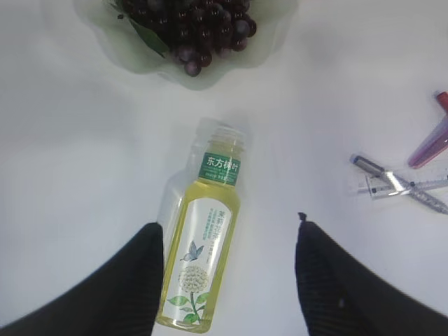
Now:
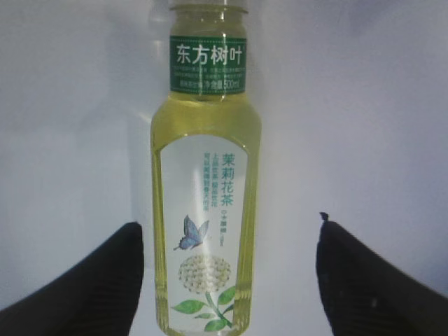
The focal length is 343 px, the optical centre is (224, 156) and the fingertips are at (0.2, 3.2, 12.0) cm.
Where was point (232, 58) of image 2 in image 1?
[232, 168]
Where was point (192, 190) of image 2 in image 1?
[199, 226]
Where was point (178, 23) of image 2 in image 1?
[210, 148]
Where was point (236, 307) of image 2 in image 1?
[205, 310]
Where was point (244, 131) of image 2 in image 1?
[232, 203]
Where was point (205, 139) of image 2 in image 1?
[212, 201]
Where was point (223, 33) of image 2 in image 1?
[231, 156]
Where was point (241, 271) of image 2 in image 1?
[213, 285]
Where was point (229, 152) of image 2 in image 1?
[222, 210]
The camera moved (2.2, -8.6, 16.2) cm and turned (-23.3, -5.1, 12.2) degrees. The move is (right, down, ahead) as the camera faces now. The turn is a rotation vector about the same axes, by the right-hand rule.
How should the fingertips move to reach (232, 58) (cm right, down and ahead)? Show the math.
In image 1: (232, 168)
Lens distortion: small
Without the rotation = (232, 168) rotated by (23.3, 5.1, -12.2) degrees = (251, 17)
Shift in y = 17 - 58 = -41 px
Pixels from centre = 17 - 156 = -139 px
Depth = (focal length * move down - pixels from centre * move ahead) / shift = (343 * (-8.6) - (-139) * 16.2) / (-41) = (-2949.8 - (-2251.8)) / (-41) = -698 / (-41) = 17.0 cm
Right of the camera = (x - centre x) * depth / focal length = (232 - 224) * 17.0 / 343 = 0.4 cm
Down from the camera = (y - centre y) * depth / focal length = (58 - 156) * 17.0 / 343 = -4.9 cm
Offset = (right, down, depth) - fingertips = (0.4, -4.9, 17.0) - (0.2, 3.2, 12.0) = (0.2, -8.1, 5.0) cm
Between the fingers? no
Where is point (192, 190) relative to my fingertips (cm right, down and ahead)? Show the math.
In image 1: (199, 226)
Lens distortion: small
Without the rotation = (199, 226) rotated by (23.3, 5.1, -12.2) degrees = (230, 86)
Shift in y = 86 - 190 = -104 px
Pixels from centre = 86 - 156 = -70 px
Depth = (focal length * move down - pixels from centre * move ahead) / shift = (343 * (-8.6) - (-70) * 16.2) / (-104) = (-2949.8 - (-1134)) / (-104) = -1815.8 / (-104) = 17.5 cm
Right of the camera = (x - centre x) * depth / focal length = (192 - 224) * 17.5 / 343 = -1.6 cm
Down from the camera = (y - centre y) * depth / focal length = (190 - 156) * 17.5 / 343 = 1.7 cm
Offset = (right, down, depth) - fingertips = (-1.6, 1.7, 17.5) - (0.2, 3.2, 12.0) = (-1.8, -1.5, 5.5) cm
Between the fingers? no
